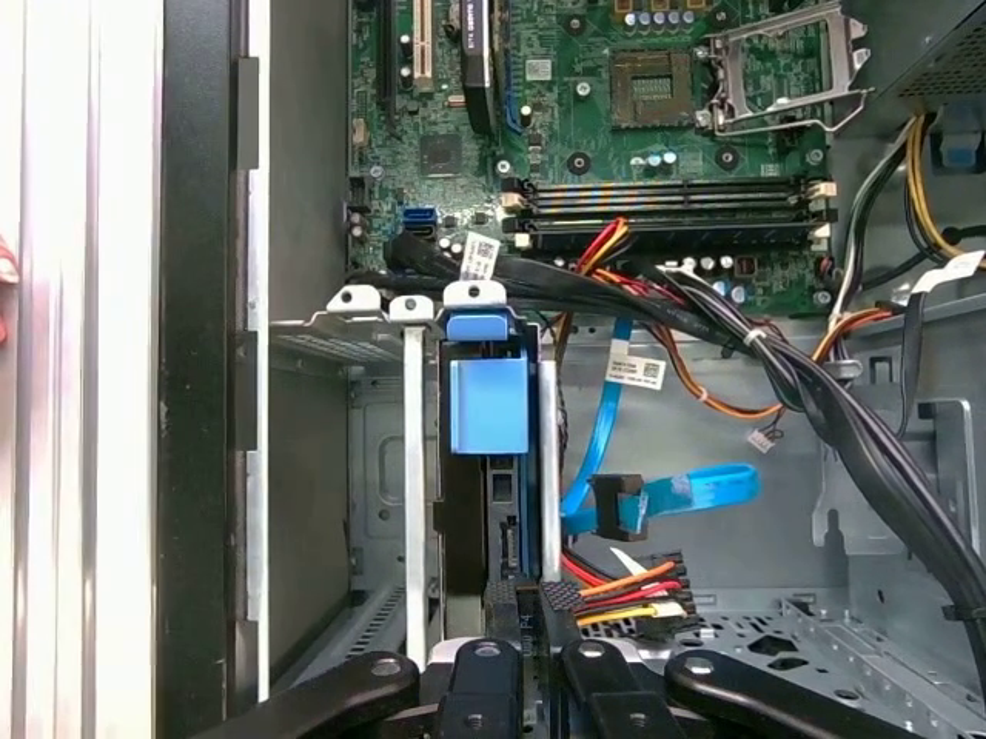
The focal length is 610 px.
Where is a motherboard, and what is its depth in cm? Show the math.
Pixel: (526, 123)
Opposite edges: (352, 157), (826, 157)
Span in the image = 826 - 352 = 474 px
True span ≈ 24.2 cm
Depth = focal length · true span / span in the image = 610 · 24.2 / 474 = 31.1 cm
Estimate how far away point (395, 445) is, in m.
0.324
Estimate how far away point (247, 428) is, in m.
0.161
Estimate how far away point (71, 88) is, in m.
0.351
